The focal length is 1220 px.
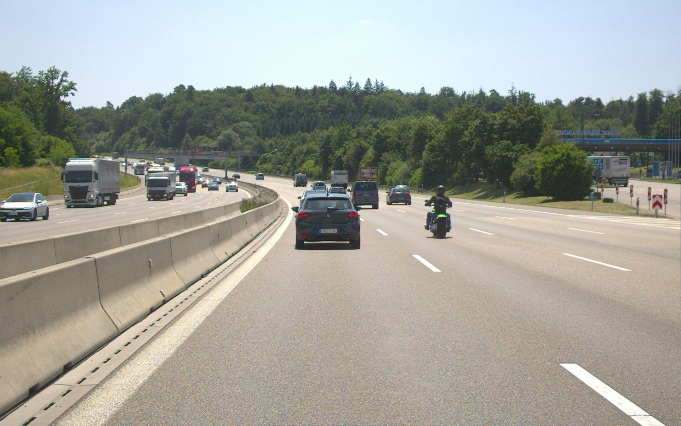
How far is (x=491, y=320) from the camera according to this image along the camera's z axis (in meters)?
14.3

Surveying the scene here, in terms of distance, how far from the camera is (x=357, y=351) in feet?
37.9

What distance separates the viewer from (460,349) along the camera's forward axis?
11.6m

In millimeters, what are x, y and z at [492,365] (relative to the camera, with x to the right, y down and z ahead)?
(1339, 1348, 10554)

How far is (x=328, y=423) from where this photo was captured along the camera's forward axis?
7945 millimetres

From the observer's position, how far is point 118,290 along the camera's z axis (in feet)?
42.7

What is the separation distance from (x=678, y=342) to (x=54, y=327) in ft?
20.1

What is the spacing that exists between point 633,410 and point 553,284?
1089 centimetres

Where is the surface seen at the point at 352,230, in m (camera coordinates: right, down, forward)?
(0.36, 0.54, 29.67)

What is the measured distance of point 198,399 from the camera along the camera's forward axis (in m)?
8.77

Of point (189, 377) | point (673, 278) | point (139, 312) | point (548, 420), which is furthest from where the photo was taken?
point (673, 278)

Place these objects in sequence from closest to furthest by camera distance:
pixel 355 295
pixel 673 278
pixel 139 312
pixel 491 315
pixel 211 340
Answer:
pixel 211 340 → pixel 139 312 → pixel 491 315 → pixel 355 295 → pixel 673 278

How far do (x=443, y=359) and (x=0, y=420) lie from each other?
14.5ft

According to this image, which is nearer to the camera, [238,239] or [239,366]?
[239,366]

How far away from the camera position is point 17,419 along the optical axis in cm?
808

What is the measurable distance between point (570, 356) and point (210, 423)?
447 cm

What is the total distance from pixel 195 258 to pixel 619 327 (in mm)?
8434

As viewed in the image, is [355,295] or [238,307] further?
[355,295]

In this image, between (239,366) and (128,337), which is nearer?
(239,366)

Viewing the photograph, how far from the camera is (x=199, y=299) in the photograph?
16932mm

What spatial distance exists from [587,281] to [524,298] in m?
3.32

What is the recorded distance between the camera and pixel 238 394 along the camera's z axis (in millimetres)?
9024

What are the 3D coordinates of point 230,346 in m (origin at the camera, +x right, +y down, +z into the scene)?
(-1.05, 1.33, 11.81)
